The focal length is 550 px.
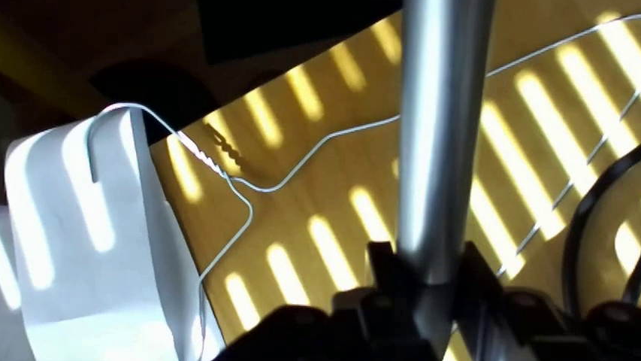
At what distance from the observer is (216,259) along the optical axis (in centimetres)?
30.6

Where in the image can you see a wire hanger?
[360,127]

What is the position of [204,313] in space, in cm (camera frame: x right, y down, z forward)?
(-6.4, 7.5, 30.4)

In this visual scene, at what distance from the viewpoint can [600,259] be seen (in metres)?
0.289

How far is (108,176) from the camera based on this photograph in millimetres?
309

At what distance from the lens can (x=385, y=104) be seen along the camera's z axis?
318 millimetres

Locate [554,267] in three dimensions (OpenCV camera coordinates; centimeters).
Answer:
(12.4, 4.6, 28.9)

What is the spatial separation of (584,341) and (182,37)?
1.141 m

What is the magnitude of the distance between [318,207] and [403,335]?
0.658 ft

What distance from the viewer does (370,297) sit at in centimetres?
12.8

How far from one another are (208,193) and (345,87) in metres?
0.100

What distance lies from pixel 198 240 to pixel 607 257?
22.3cm

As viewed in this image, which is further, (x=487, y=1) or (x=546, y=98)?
(x=546, y=98)

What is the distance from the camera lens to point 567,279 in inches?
11.20

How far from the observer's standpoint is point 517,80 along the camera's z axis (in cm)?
31.4

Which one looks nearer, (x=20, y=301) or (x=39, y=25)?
(x=20, y=301)

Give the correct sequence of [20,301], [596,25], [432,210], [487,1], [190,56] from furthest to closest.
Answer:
[190,56] → [596,25] → [20,301] → [432,210] → [487,1]

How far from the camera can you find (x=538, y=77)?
31.3cm

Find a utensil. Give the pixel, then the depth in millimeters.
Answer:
(446, 87), 116 millimeters
